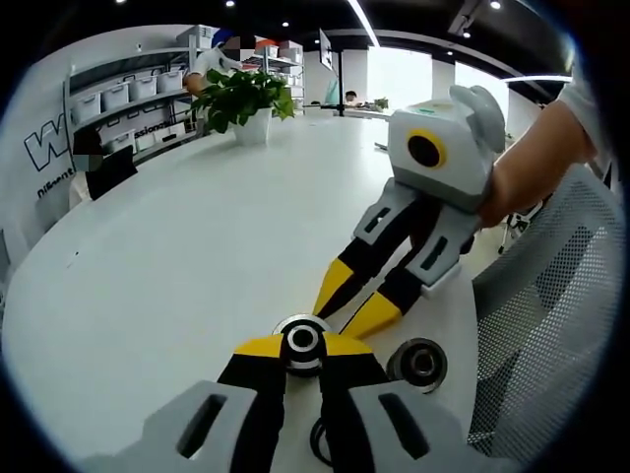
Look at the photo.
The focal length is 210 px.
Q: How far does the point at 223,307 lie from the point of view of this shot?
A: Approx. 6.4 inches
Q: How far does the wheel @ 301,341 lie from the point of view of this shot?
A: Approx. 4.9 inches
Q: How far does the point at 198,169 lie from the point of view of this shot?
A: Approx. 18.8 inches
